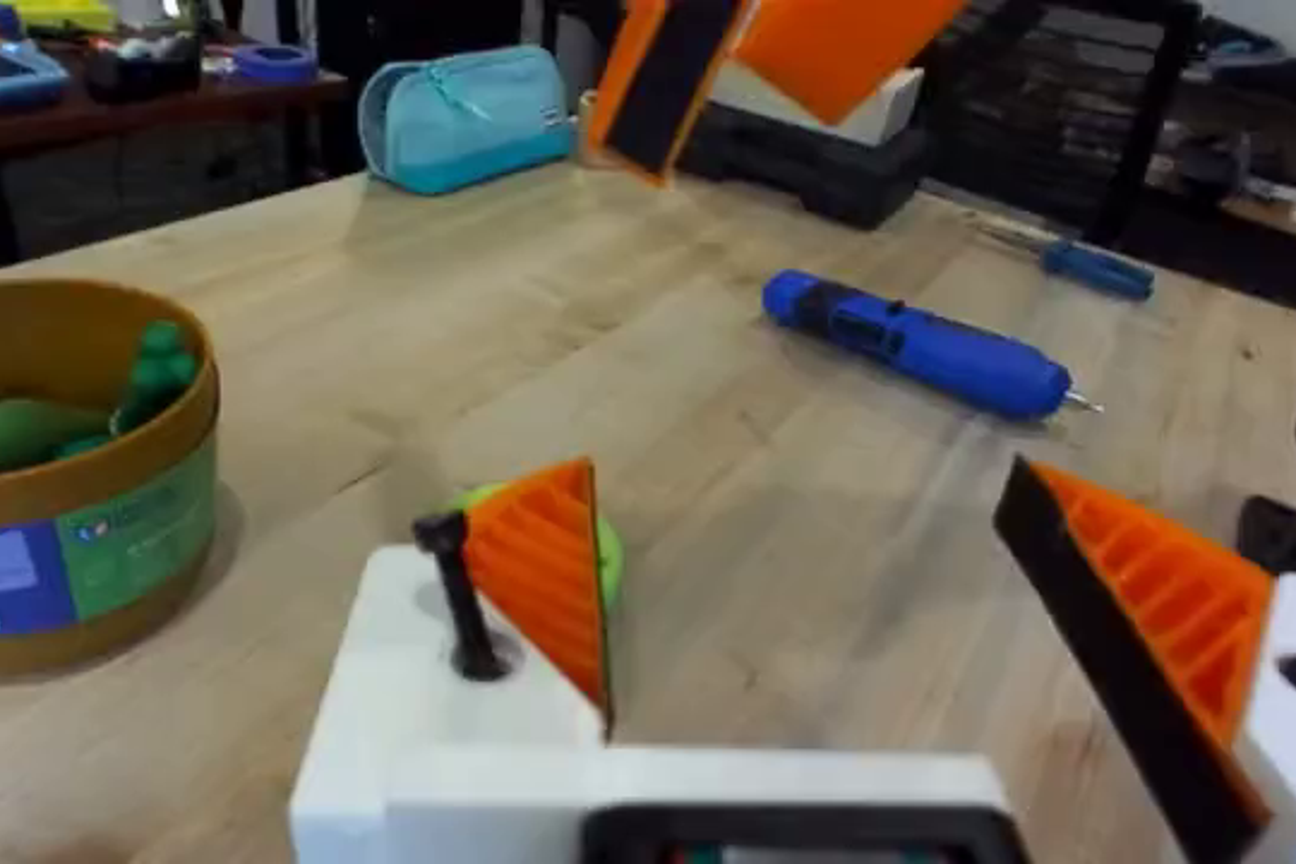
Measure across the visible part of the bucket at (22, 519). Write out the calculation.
True size: about 15.8 cm
Opposite edges: (30, 279), (30, 673)
Size in the image = 673 - 279 = 394 px
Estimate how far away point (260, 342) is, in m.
0.52
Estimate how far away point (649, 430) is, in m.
0.50
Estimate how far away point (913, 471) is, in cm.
50.2
